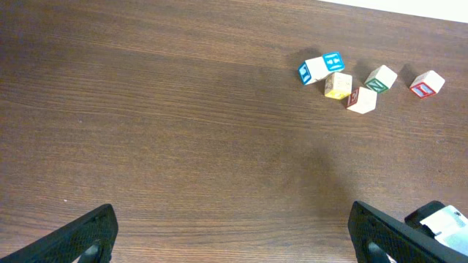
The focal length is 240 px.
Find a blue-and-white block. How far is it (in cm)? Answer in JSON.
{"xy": [319, 66], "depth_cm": 37.2}
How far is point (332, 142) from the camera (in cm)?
38.1
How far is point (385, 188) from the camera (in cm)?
37.5
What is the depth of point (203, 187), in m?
0.34
